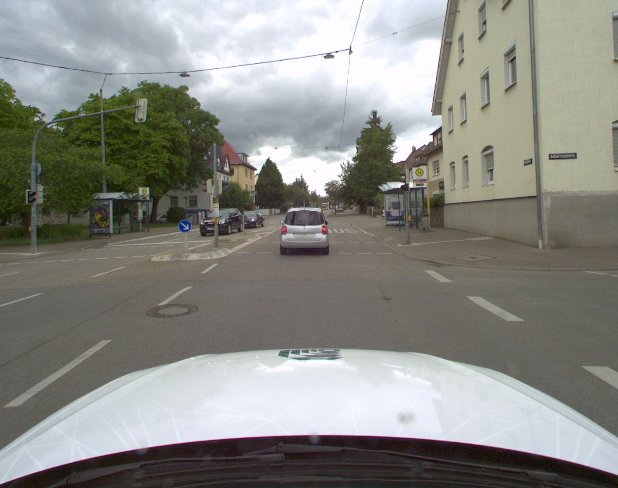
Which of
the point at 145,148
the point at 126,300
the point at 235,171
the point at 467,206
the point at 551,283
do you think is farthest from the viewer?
the point at 235,171

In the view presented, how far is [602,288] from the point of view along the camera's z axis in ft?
22.8

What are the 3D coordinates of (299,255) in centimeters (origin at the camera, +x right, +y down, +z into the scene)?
(-32, 33, 1262)

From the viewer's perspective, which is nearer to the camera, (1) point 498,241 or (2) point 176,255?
(2) point 176,255

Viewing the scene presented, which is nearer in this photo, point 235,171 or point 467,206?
point 467,206

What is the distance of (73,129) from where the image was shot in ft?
98.5

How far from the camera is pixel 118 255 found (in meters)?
14.4

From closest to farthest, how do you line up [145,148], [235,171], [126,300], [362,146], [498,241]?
[126,300] < [498,241] < [145,148] < [362,146] < [235,171]

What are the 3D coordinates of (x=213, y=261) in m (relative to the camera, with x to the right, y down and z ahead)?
(-2.78, 0.49, 11.11)

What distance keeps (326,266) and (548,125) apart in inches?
310

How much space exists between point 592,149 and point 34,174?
21.1 m

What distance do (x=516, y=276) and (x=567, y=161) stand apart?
202 inches

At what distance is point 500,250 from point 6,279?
13.9 m

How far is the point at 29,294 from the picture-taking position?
766cm

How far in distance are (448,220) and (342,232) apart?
19.9 feet

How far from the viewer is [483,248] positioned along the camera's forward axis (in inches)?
491

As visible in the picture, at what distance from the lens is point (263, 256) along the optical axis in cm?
1238

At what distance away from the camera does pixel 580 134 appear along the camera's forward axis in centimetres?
1105

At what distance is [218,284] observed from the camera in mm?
7925

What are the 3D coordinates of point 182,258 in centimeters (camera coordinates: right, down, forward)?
(-388, 41, 1169)

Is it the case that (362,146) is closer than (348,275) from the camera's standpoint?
No

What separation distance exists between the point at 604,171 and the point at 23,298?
1489 centimetres

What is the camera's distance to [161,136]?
3202 cm
